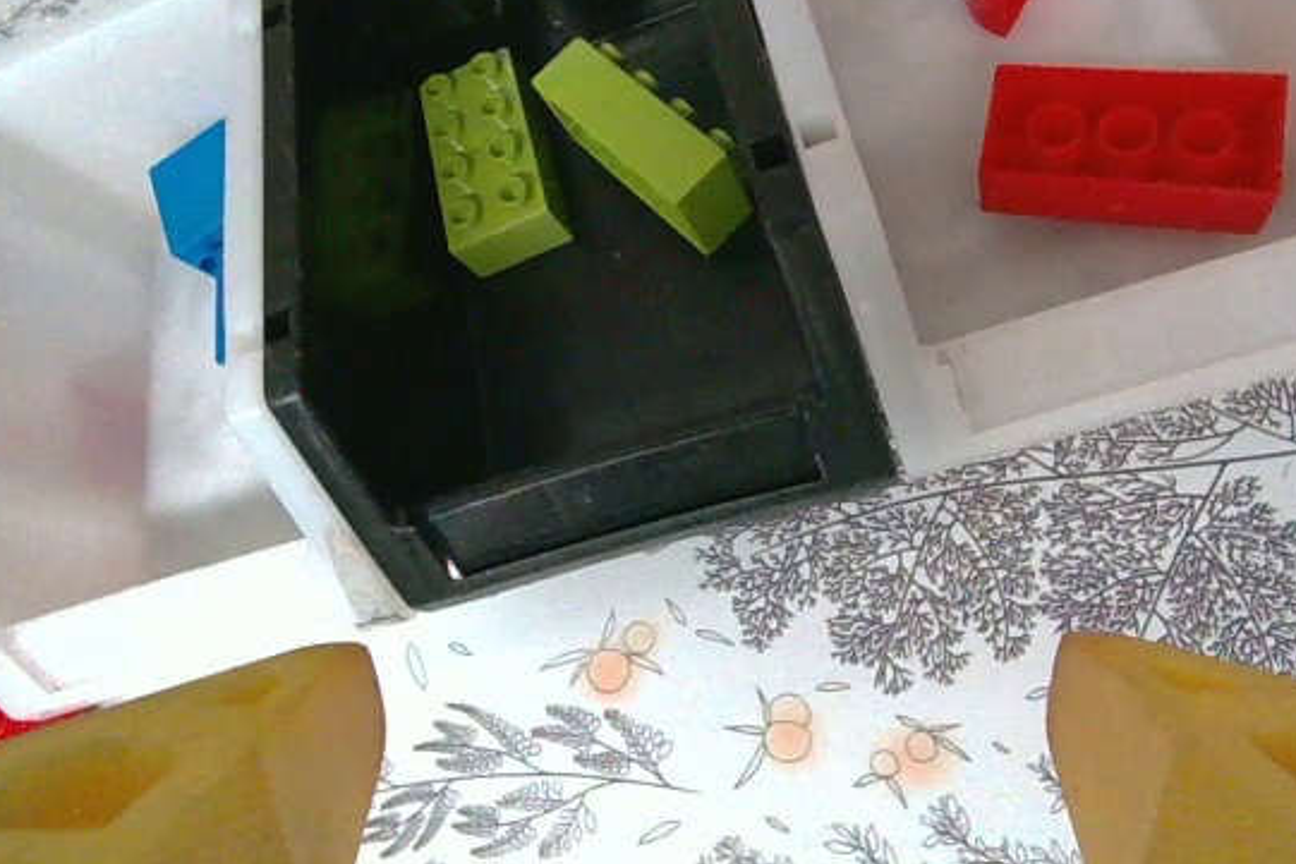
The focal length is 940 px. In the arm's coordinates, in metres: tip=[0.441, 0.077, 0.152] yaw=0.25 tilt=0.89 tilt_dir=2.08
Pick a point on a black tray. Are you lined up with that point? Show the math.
Black tray: at (628, 477)
Where the gripper would land, going straight down: (893, 713)
Offset right in the image ≈ -0.048 m
Offset up in the image ≈ 0.048 m
Image right, in the arm's axes = (cos(yaw), sin(yaw)) = (cos(0.25), sin(0.25)) = (0.969, 0.247)
Image up, in the arm's axes = (-sin(yaw), cos(yaw)) = (-0.247, 0.969)
Move = offset right · image right + offset up · image up = -0.048 · (0.969, 0.247) + 0.048 · (-0.247, 0.969) = (-0.058, 0.035) m
Target = tip + move = (0.441, 0.077) + (-0.058, 0.035) = (0.383, 0.112) m
Distance to move = √((-0.058)² + 0.035²) = 0.068 m
Lined up (within 0.02 m)? 0.068 ≥ 0.02, so no
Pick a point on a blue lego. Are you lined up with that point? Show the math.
Blue lego: at (190, 197)
Where the gripper would land, going straight down: (893, 713)
Offset right in the image ≈ -0.196 m
Offset up in the image ≈ 0.152 m
Image right, in the arm's axes = (cos(yaw), sin(yaw)) = (cos(0.25), sin(0.25)) = (0.969, 0.247)
Image up, in the arm's axes = (-sin(yaw), cos(yaw)) = (-0.247, 0.969)
Move = offset right · image right + offset up · image up = -0.196 · (0.969, 0.247) + 0.152 · (-0.247, 0.969) = (-0.227, 0.099) m
Target = tip + move = (0.441, 0.077) + (-0.227, 0.099) = (0.214, 0.176) m
Distance to move = √((-0.227)² + 0.099²) = 0.248 m
Lined up (within 0.02 m)? 0.248 ≥ 0.02, so no
